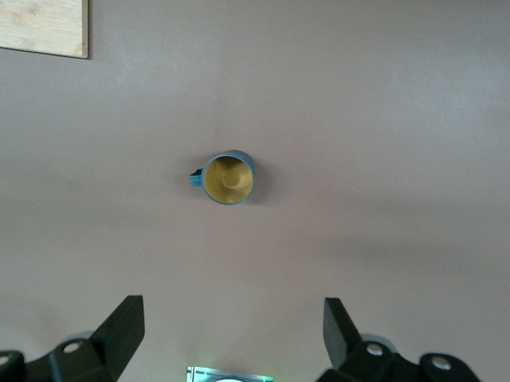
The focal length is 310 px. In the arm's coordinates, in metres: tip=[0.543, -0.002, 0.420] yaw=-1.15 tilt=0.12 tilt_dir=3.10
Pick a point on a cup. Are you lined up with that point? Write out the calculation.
Cup: at (225, 178)
Spot straight below the gripper: (260, 175)
Offset right in the image ~ -0.064 m
Offset up in the image ~ -0.006 m
Image right, in the arm's axes = (cos(yaw), sin(yaw)) = (cos(-1.15), sin(-1.15)) = (0.408, -0.913)
Image up, in the arm's axes = (-sin(yaw), cos(yaw)) = (0.913, 0.408)
Move = offset right * image right + offset up * image up = -0.064 * (0.408, -0.913) + (-0.006) * (0.913, 0.408) = (-0.032, 0.056) m
Target = tip + move = (0.543, -0.002) + (-0.032, 0.056) = (0.511, 0.054) m
Distance to move = sqrt((-0.032)**2 + 0.056**2) = 0.064 m
Lined up (within 0.02 m)? 0.064 >= 0.02, so no
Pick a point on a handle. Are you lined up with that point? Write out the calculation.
Handle: at (195, 178)
Spot straight below the gripper: (260, 175)
Offset right in the image ~ -0.102 m
Offset up in the image ~ 0.008 m
Image right, in the arm's axes = (cos(yaw), sin(yaw)) = (cos(-1.15), sin(-1.15)) = (0.408, -0.913)
Image up, in the arm's axes = (-sin(yaw), cos(yaw)) = (0.913, 0.408)
Move = offset right * image right + offset up * image up = -0.102 * (0.408, -0.913) + 0.008 * (0.913, 0.408) = (-0.034, 0.096) m
Target = tip + move = (0.543, -0.002) + (-0.034, 0.096) = (0.509, 0.094) m
Distance to move = sqrt((-0.034)**2 + 0.096**2) = 0.102 m
Lined up (within 0.02 m)? 0.102 >= 0.02, so no
